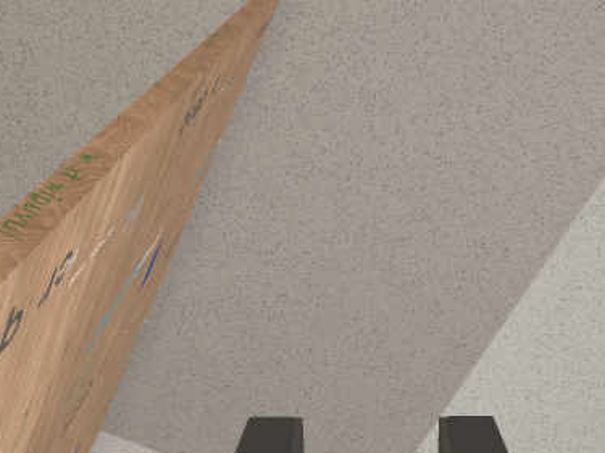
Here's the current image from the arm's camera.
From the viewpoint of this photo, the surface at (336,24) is 1.06 m away.
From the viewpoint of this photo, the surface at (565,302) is 1.22 m away.
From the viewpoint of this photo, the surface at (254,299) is 1.29 m away.
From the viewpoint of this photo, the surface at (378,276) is 1.24 m away.
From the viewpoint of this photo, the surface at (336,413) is 1.38 m away.
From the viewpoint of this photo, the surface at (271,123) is 1.14 m away.
